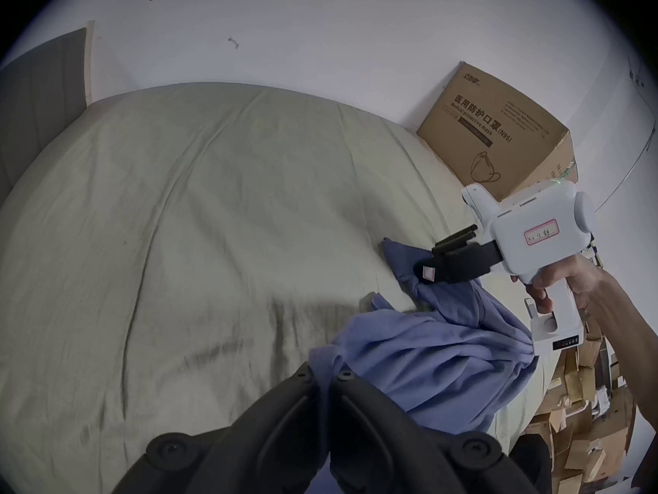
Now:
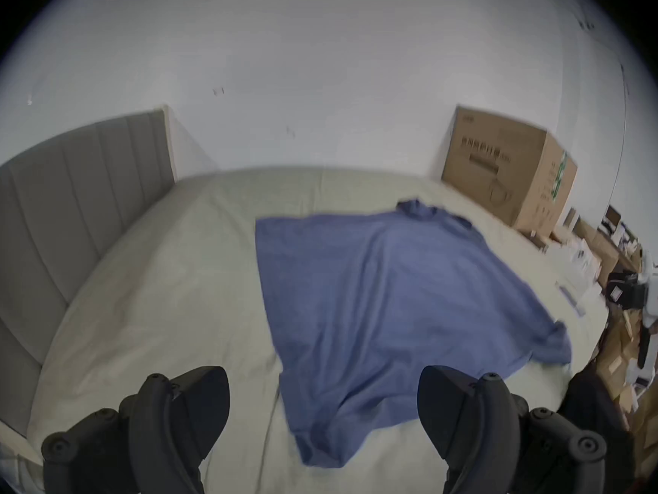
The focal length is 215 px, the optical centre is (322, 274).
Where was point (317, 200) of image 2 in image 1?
[227, 126]
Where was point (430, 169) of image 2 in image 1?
[406, 118]
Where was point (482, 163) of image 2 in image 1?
[473, 130]
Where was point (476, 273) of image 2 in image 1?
hidden
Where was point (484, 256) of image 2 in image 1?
hidden
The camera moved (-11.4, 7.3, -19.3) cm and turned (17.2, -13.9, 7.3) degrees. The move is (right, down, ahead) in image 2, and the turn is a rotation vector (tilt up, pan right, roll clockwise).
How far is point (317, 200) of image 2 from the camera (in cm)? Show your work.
Same point in image 1: (227, 126)
Lens distortion: too large to triangulate
Depth by eye: about 66.2 cm
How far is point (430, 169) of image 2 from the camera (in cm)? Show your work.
Same point in image 1: (406, 118)
Lens distortion: too large to triangulate
Depth by eye: about 108.2 cm
